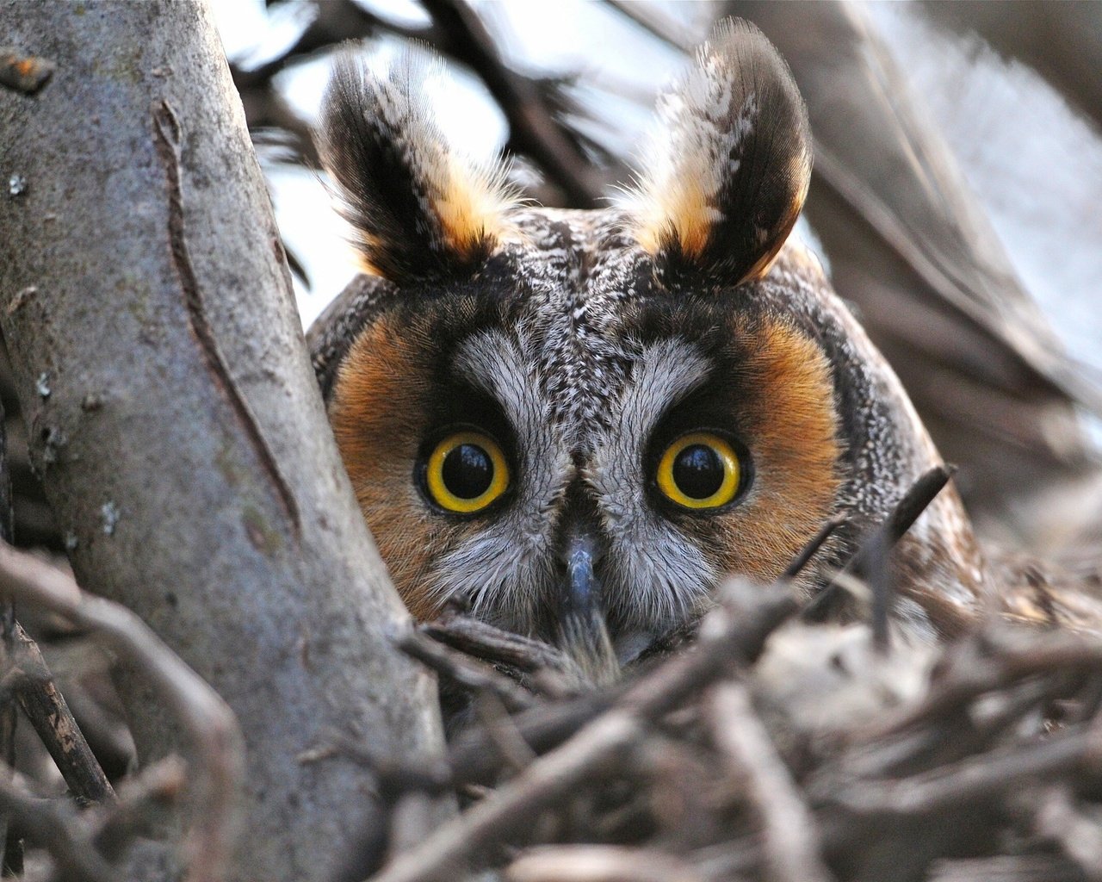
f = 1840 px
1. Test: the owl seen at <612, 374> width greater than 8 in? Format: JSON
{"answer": false}
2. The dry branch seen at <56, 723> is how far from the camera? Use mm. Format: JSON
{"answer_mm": 293}
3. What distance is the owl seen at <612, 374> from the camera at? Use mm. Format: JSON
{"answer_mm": 348}
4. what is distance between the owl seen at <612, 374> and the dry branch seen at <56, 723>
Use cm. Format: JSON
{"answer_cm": 12.0}
